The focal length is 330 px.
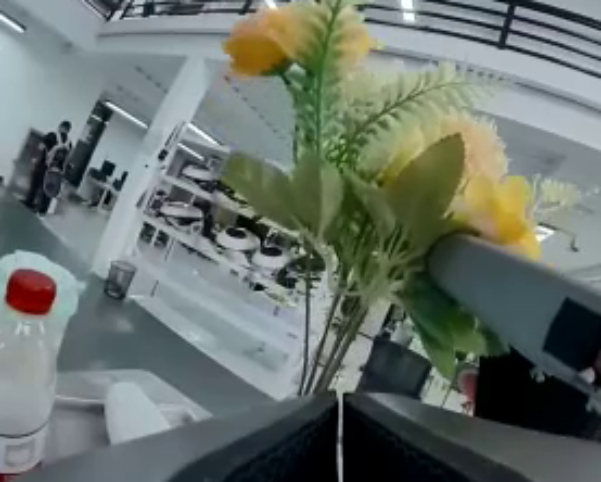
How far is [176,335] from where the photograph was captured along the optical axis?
2.673 metres

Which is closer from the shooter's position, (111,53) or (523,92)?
(523,92)

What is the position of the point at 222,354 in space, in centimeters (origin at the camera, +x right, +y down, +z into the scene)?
(-73.1, 104.9, 292.9)

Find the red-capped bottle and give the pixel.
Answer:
(11, 385)

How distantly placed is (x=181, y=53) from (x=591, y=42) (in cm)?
395.2

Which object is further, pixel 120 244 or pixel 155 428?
pixel 120 244

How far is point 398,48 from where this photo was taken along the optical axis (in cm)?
216.4

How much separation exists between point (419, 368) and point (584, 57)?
2872 mm

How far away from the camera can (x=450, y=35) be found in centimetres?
233.3

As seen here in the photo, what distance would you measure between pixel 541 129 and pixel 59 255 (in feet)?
15.062

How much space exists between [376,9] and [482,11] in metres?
0.982

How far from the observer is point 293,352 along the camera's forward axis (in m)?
2.282

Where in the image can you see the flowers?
(369, 179)

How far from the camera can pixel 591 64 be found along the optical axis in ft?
6.049

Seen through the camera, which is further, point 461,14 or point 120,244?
point 120,244

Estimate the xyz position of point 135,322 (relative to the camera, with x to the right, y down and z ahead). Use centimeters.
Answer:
(-135.0, 66.0, 252.7)

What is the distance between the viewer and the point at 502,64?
1857 mm

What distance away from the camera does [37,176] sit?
478.6 centimetres

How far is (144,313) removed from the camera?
2815 mm
